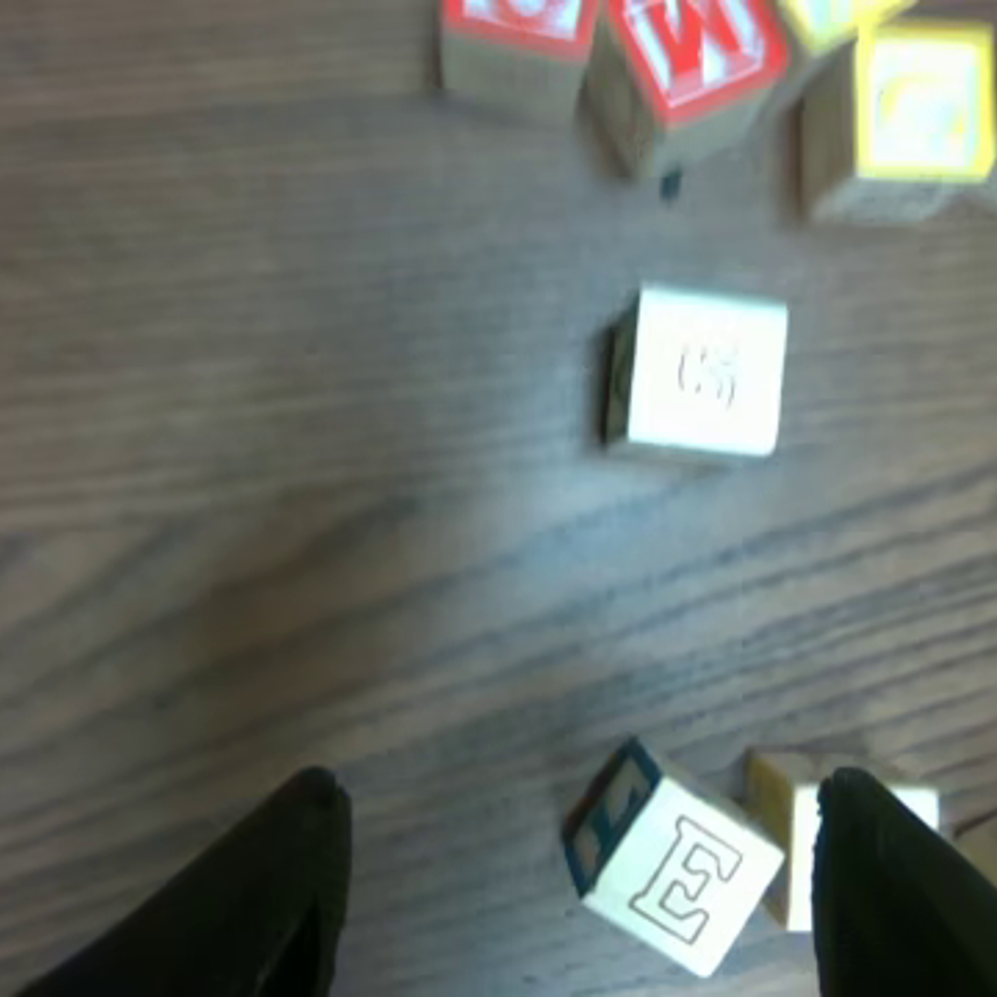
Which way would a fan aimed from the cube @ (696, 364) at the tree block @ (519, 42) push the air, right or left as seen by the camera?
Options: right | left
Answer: left
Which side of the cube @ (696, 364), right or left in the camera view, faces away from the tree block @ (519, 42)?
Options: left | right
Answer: right
